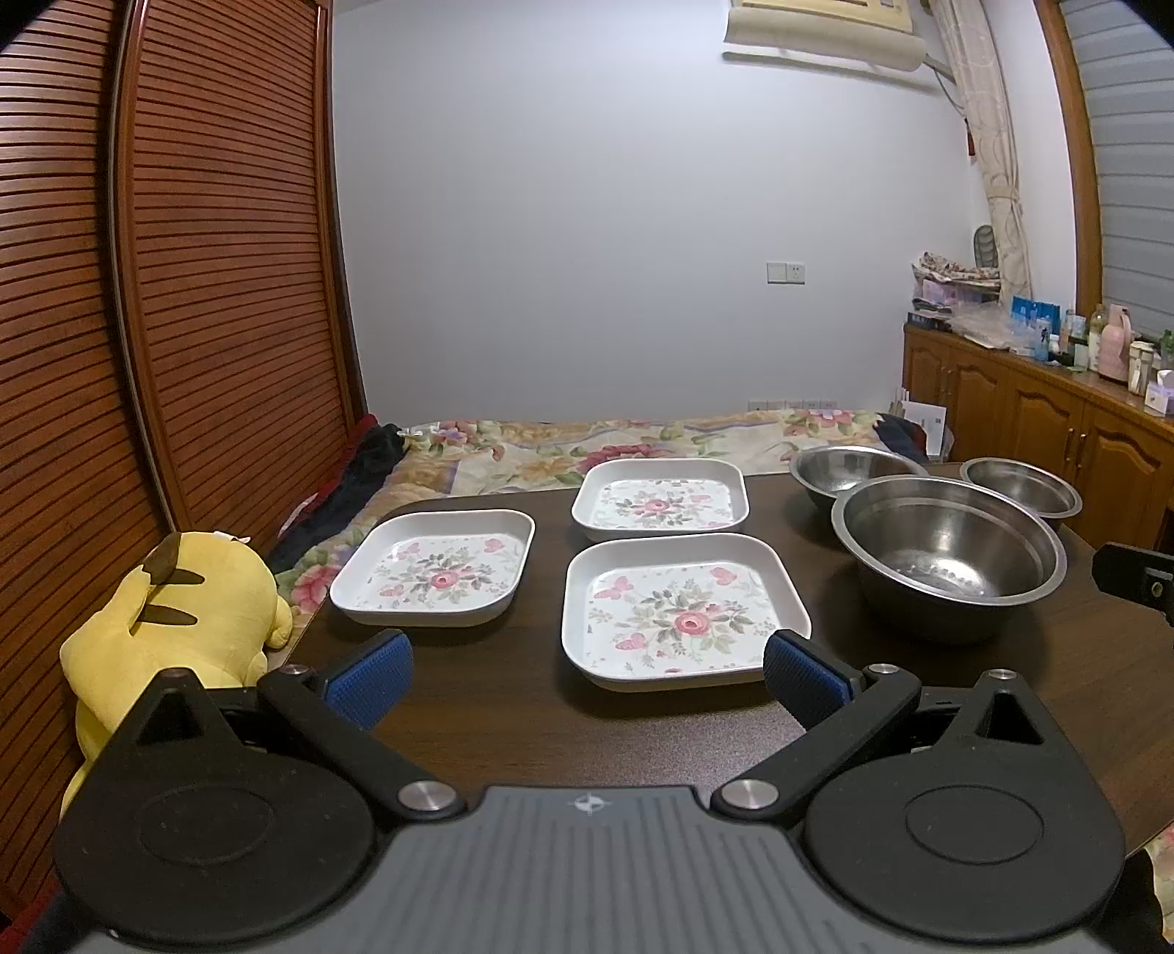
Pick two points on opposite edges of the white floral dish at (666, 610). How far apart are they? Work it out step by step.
Actual size: about 14.9 cm
Edge pixels: (562, 621), (801, 602)
Apparent size = sqrt((801 - 562)^2 + (621 - 602)^2) = 240 px
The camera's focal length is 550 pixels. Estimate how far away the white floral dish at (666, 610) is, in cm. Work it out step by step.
Depth = focal length * actual size / apparent size = 550 * 14.9 / 240 = 34.1 cm
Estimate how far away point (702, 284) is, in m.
2.029
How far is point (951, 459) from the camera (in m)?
1.799
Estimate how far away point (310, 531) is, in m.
0.955
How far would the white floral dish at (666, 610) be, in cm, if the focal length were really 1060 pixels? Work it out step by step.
Depth = focal length * actual size / apparent size = 1060 * 14.9 / 240 = 65.8 cm
